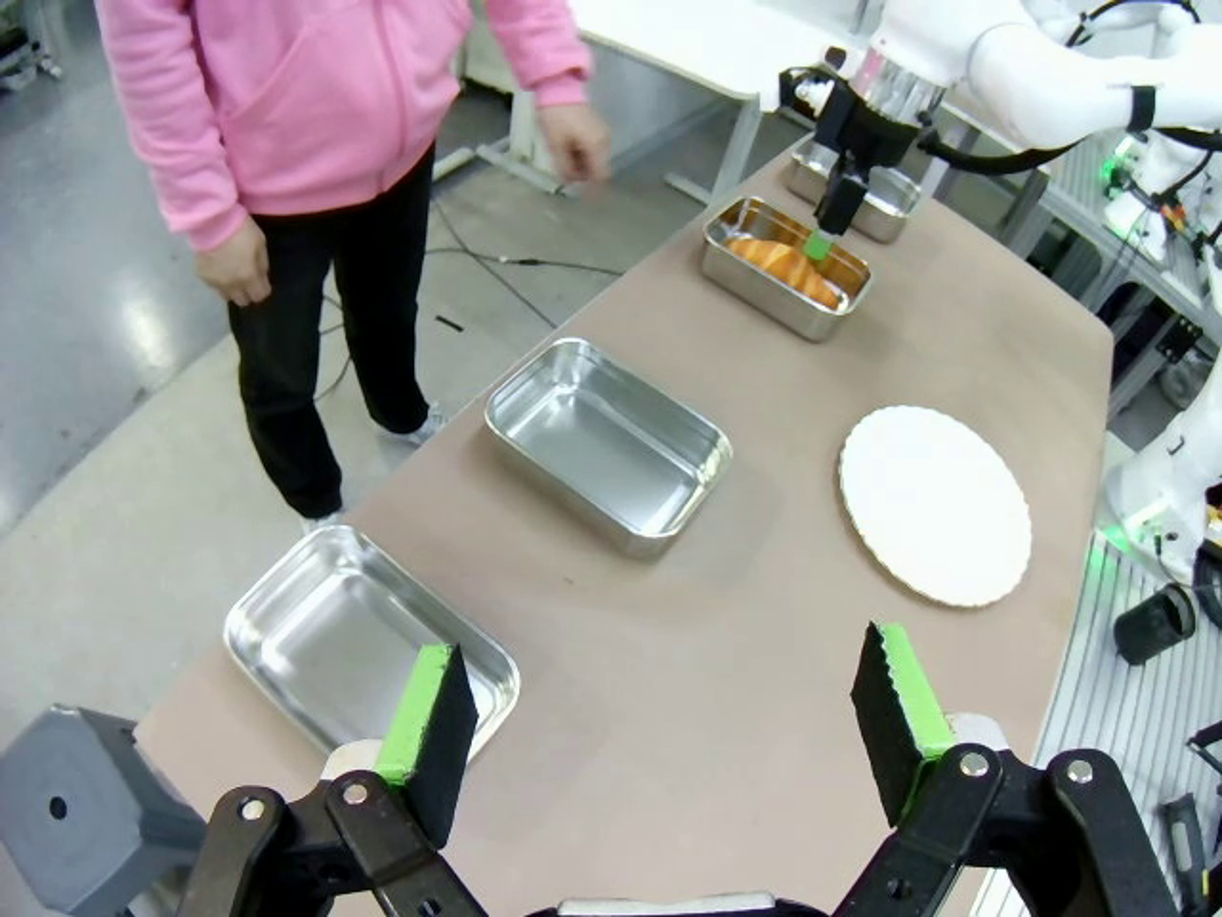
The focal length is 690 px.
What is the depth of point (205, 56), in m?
0.53
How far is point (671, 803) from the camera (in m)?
0.45
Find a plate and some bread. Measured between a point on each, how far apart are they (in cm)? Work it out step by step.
Plate: at (936, 501), depth ≈ 62.7 cm
Bread: at (778, 258), depth ≈ 73.0 cm
Gap in the image plane ≈ 29.6 cm
Depth gap = 73.0 - 62.7 = 10.3 cm
Distance = √(gap in the image plane² + depth gap²) = √(29.6² + 10.3²) = 31.3 cm
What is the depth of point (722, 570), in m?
0.56
